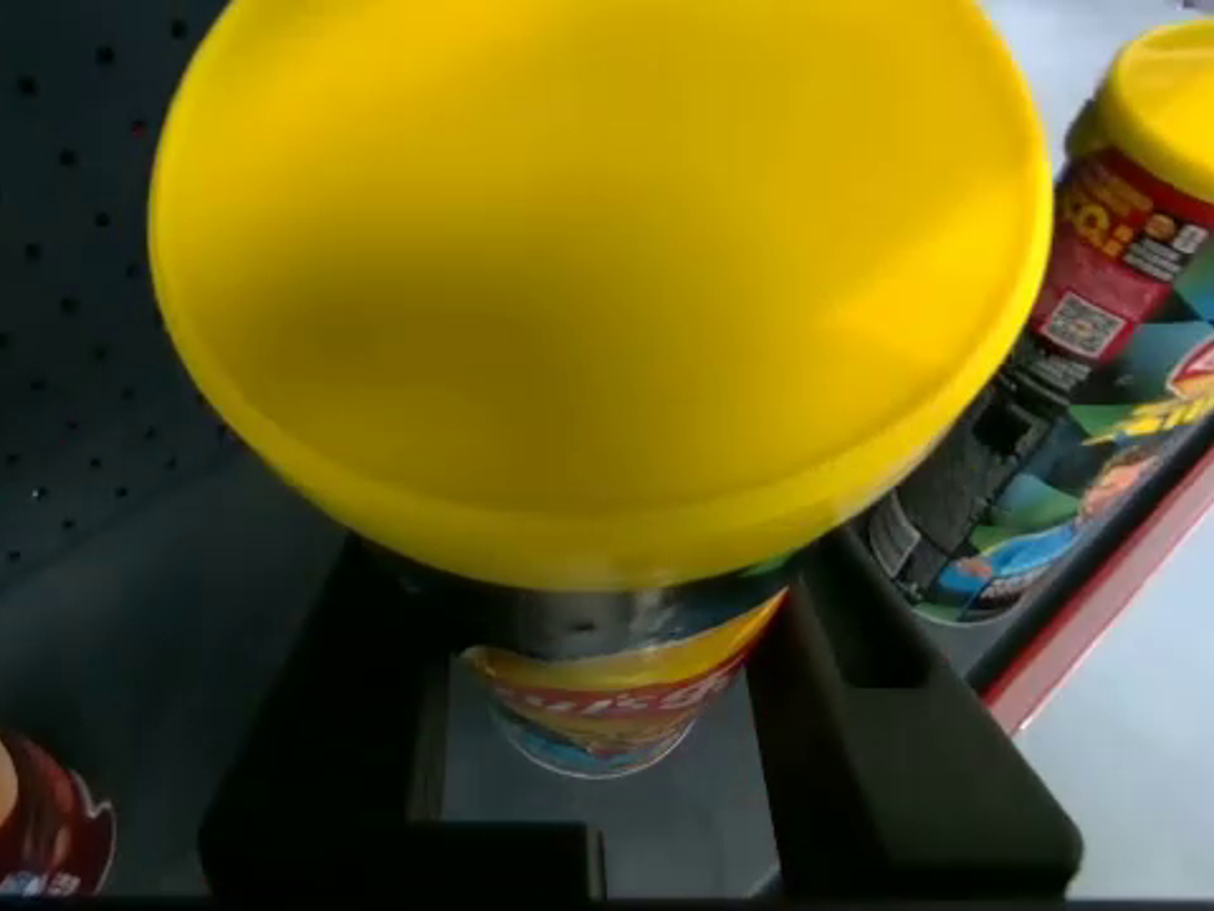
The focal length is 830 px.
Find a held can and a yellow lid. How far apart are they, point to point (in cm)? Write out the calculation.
Held can: pixel (1169, 229), depth ≈ 19.3 cm
Yellow lid: pixel (600, 254), depth ≈ 6.1 cm
Difference in the image plane ≈ 14.9 cm
Depth difference = 19.3 − 6.1 = 13.2 cm
Straight-line distance = √(difference in the image plane² + depth difference²) = √(14.9² + 13.2²) = 19.9 cm
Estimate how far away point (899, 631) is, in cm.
8.6
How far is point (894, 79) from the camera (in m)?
0.064
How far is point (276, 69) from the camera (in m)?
0.070
